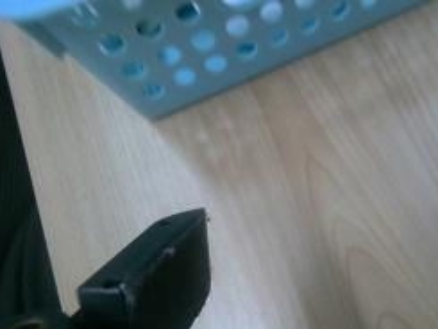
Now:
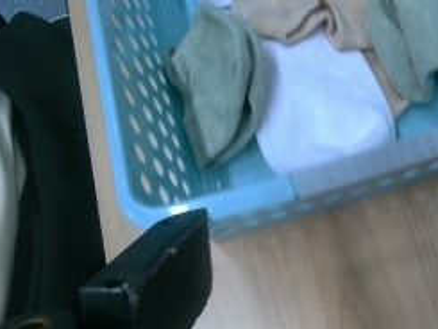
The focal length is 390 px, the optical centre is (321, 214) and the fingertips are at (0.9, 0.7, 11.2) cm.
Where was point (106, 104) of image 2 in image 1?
out of view
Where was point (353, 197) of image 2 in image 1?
[306, 43]
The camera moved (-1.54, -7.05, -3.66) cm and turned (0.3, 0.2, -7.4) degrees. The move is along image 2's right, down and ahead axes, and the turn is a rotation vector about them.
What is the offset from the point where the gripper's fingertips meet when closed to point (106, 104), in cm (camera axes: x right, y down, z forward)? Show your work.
Match in image 1: out of view, so can't triangulate
Estimated depth ≈ 16.1 cm
Right of the camera = (x - centre x) * depth / focal length = (106 - 321) * 16.1 / 390 = -8.9 cm
Down from the camera = (y - centre y) * depth / focal length = (104 - 214) * 16.1 / 390 = -4.5 cm
Offset = (right, down, depth) - fingertips = (-8.9, -4.5, 16.1) - (0.9, 0.7, 11.2) = (-9.8, -5.2, 4.9) cm
Between the fingers? no
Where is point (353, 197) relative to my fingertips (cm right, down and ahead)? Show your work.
Match in image 1: (306, 43)
Lens distortion: small
Without the rotation = (306, 43) rotated by (-0.3, -0.2, 7.4) degrees = (327, 45)
Parallax in y = 45 - 197 = -152 px
Pixels from centre = 45 - 214 = -169 px
Depth = (focal length * move down - pixels from centre * move ahead) / parallax = (390 * (-7.05) - (-169) * (-3.66)) / (-152) = (-2749.5 - 618.54) / (-152) = -3368.04 / (-152) = 22.2 cm
Right of the camera = (x - centre x) * depth / focal length = (353 - 321) * 22.2 / 390 = 1.8 cm
Down from the camera = (y - centre y) * depth / focal length = (197 - 214) * 22.2 / 390 = -1.0 cm
Offset = (right, down, depth) - fingertips = (1.8, -1.0, 22.2) - (0.9, 0.7, 11.2) = (0.9, -1.7, 11.0) cm
Between the fingers? no
